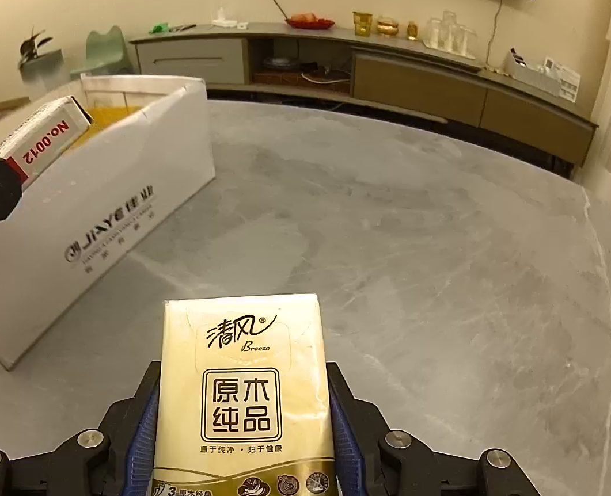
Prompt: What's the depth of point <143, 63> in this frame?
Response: 156.8 cm.

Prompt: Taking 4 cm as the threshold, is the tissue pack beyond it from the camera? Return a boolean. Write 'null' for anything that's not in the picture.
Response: True

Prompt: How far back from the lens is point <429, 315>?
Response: 27.6 cm.

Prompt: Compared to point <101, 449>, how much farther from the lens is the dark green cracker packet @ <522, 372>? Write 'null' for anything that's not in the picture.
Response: null

